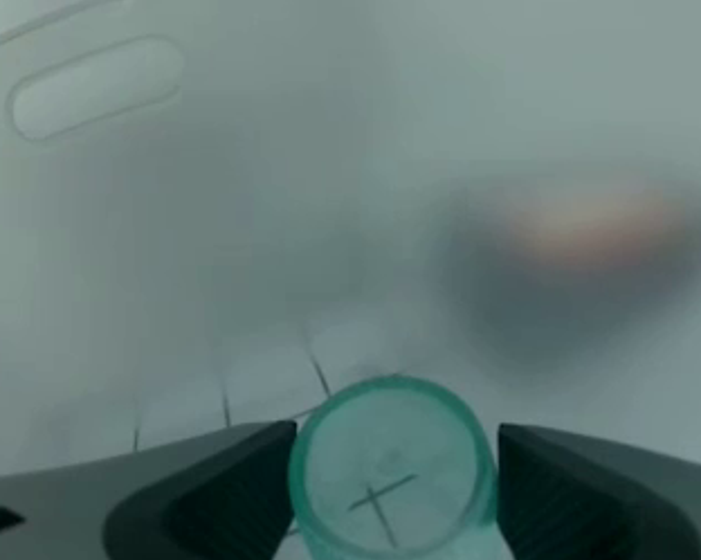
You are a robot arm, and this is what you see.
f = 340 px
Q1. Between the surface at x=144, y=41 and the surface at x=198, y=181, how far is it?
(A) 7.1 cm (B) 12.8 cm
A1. A

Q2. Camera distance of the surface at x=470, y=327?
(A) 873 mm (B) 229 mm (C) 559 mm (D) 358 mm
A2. B

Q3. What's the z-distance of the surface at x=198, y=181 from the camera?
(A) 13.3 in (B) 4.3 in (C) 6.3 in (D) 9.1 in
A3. C

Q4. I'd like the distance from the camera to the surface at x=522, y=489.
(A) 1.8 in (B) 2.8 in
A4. B

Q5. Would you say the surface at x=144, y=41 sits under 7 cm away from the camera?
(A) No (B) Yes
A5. A

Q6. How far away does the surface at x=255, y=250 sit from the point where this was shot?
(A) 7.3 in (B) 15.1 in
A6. A

